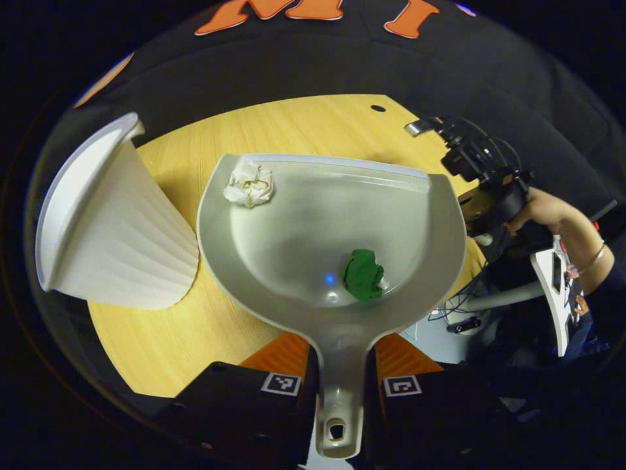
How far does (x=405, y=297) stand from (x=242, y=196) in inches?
5.46

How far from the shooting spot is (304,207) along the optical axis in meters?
0.157

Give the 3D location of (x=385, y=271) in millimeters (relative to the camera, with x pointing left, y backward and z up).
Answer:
(-51, -140, -30)

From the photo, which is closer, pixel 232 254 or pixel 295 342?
pixel 295 342

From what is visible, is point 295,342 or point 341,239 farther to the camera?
point 341,239

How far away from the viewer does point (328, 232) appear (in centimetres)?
15.2

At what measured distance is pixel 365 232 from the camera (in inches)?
5.91

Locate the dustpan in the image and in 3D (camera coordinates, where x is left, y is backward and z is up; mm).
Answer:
(330, 228), at (-13, -152, 5)

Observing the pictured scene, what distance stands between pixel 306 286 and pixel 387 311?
0.057m

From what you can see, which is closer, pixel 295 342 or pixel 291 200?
pixel 295 342

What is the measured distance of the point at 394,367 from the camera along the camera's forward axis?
70 mm

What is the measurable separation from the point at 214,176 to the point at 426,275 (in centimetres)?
16.9

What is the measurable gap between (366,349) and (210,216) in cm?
13.2

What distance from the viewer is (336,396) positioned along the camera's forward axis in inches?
2.75

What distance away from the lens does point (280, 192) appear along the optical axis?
15.9cm

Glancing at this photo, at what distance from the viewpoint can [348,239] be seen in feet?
0.491

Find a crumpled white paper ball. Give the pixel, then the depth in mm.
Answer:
(249,184), 150 mm

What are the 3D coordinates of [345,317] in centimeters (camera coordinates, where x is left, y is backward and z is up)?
(-1.9, -12.0, -5.9)

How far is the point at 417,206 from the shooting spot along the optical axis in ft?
0.504

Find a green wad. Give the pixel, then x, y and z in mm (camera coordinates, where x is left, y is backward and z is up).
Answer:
(363, 275), at (-34, -134, -31)
